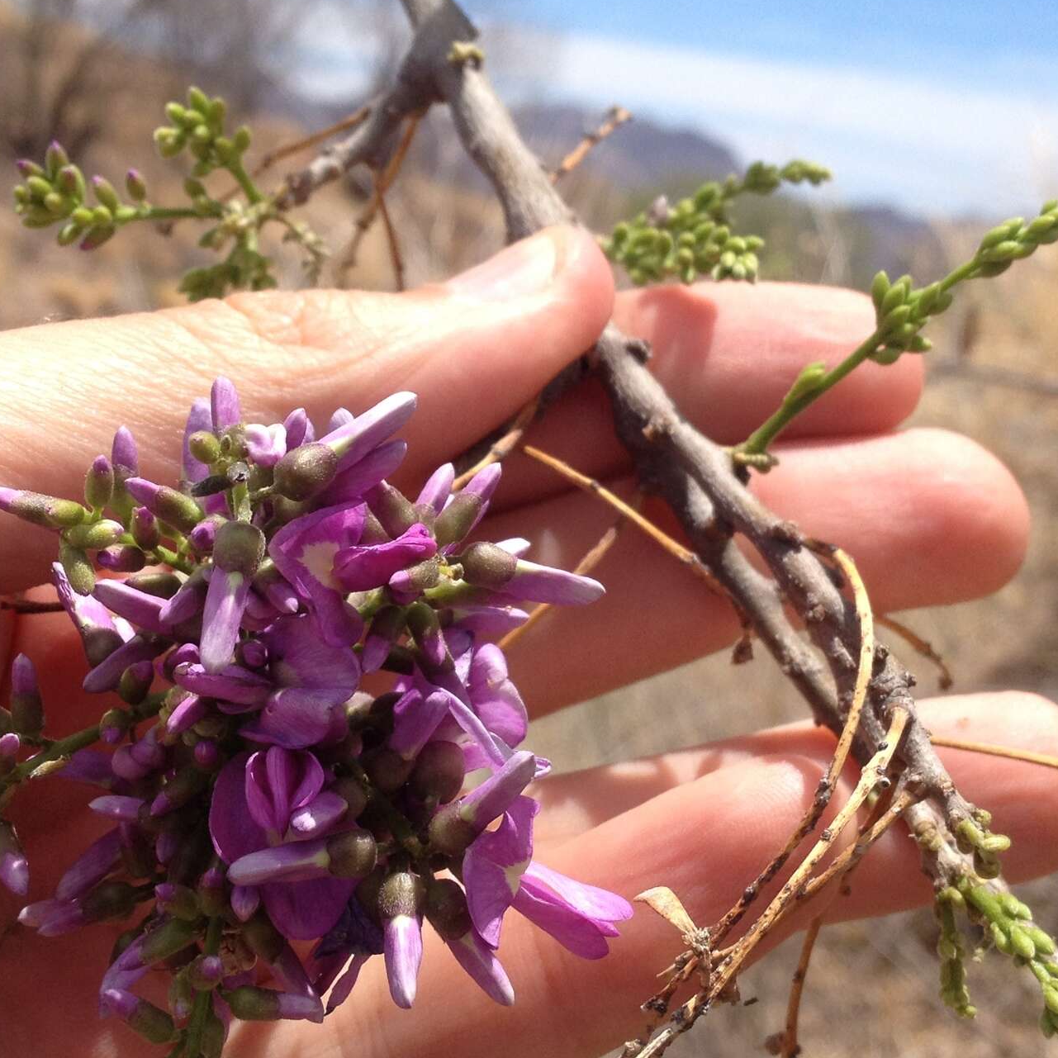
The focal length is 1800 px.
(1) How far back from the lens is the thin dry stick seen at (819, 792) in meters? No need to be exact. Answer in a sentence.
Solution: It's roughly 0.15 metres from the lens.
(2) Find the depth of the purple flower cluster seen at (266, 746). Answer in meters. No need to be exact. Answer in a sentence.
Solution: The camera is 0.14 metres from the purple flower cluster seen at (266, 746).
(3) what is distance of the purple petal seen at (500, 868) to the camera
Answer in meters. No need to be exact. Answer in a sentence.
Solution: The depth is 0.14 metres.
(4) How far does the spot at (304, 491) lie from the point of view of this shot in meters? No need to be exact. Tell me briefly.
Solution: 0.14 metres.
(5) Is the distance from the camera to the spot at (35, 354) smaller than the distance from the camera to the spot at (561, 519)? Answer yes or no.
Solution: yes
(6) Give me the range from the camera to the spot at (55, 656). Answer in meters. No need to be exact. Tell me briefly.
Solution: Close to 0.20 metres.
(7) In three-dimensional space, how far apart are the purple petal seen at (500, 868) and the purple flower cluster seen at (266, 746) in meters? No need to be exact. Tell me briefly.
Solution: ~0.02 metres
